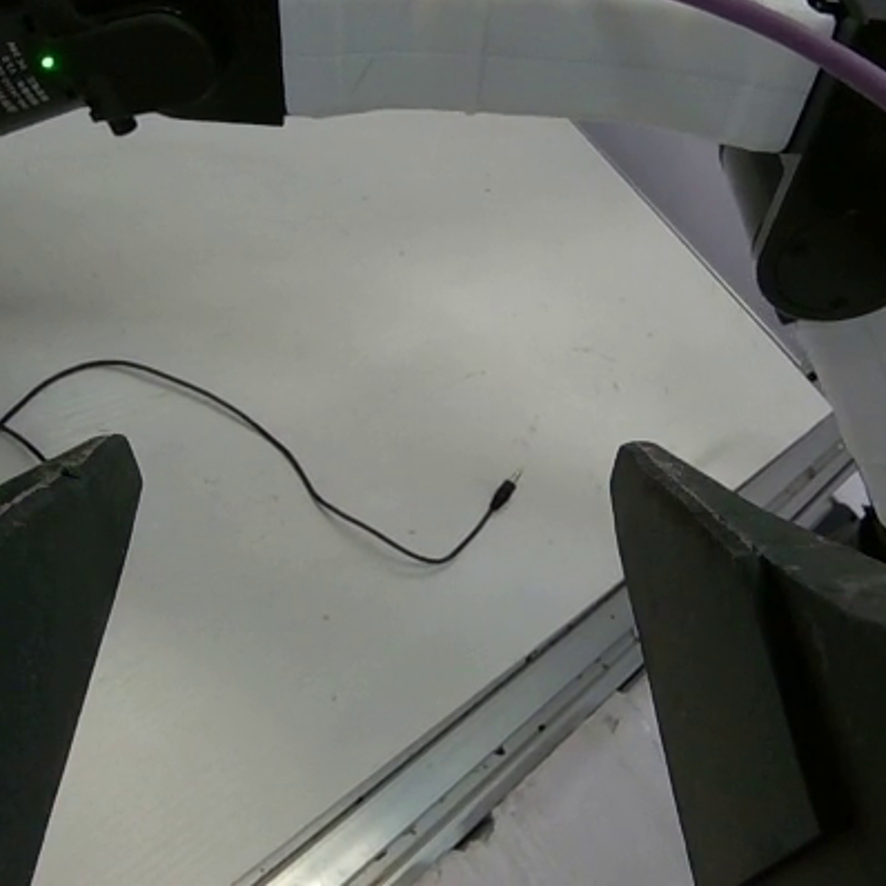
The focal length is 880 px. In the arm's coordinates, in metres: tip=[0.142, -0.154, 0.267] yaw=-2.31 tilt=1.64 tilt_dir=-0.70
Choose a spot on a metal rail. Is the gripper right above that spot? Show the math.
Metal rail: at (597, 653)
Where the gripper would land: (67, 838)
Error right in the image ≈ 0.249 m
Error up in the image ≈ 0.123 m
Image right, in the arm's axes = (cos(yaw), sin(yaw)) = (cos(-2.31), sin(-2.31)) = (-0.674, -0.739)
Image up, in the arm's axes = (-sin(yaw), cos(yaw)) = (0.739, -0.674)
Move = error right * image right + error up * image up = 0.249 * (-0.674, -0.739) + 0.123 * (0.739, -0.674) = (-0.077, -0.267) m
New position = tip + move = (0.142, -0.154) + (-0.077, -0.267) = (0.065, -0.421) m
Distance to move = sqrt((-0.077)^2 + (-0.267)^2) = 0.278 m
Lined up (within 0.02 m)? 0.278 >= 0.02, so no
